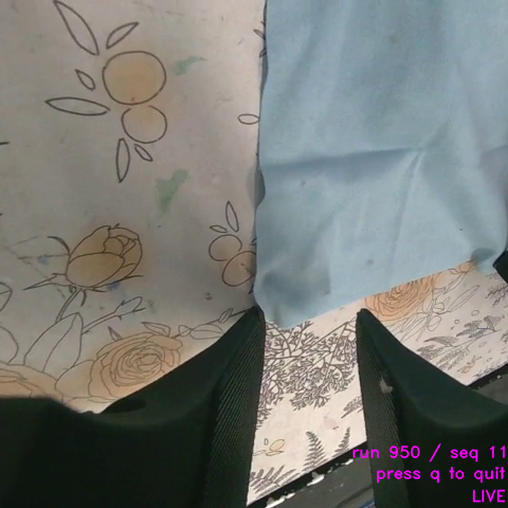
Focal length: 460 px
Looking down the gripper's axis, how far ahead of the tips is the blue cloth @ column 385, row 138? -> 1.4 inches
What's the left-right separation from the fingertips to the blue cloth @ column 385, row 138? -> 0.9 inches right
